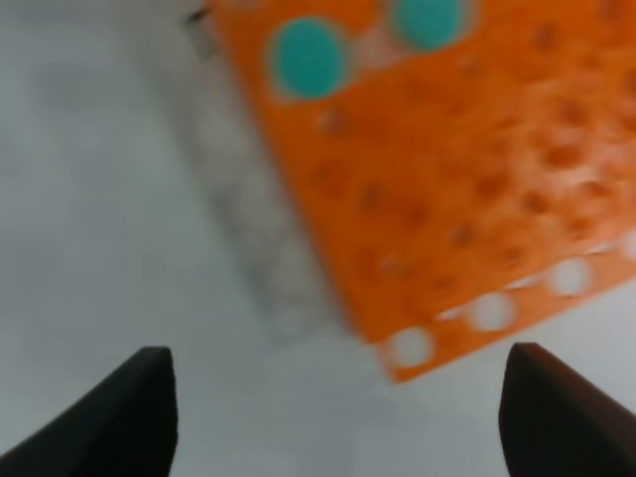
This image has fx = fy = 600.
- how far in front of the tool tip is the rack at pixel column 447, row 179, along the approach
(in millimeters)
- 133 mm in the pointing direction.
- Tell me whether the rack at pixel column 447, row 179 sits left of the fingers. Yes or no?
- No.
